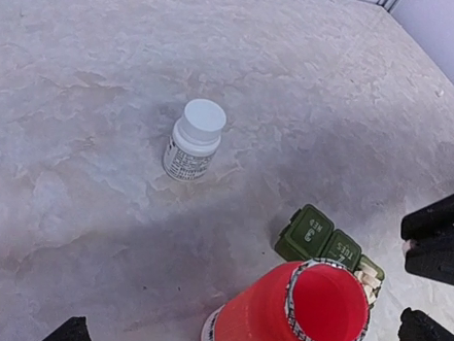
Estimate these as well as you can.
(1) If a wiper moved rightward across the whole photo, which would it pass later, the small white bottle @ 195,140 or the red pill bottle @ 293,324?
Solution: the red pill bottle
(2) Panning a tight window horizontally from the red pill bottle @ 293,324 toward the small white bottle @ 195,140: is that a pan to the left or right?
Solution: left
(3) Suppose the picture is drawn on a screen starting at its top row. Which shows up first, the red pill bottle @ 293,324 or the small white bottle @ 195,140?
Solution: the small white bottle
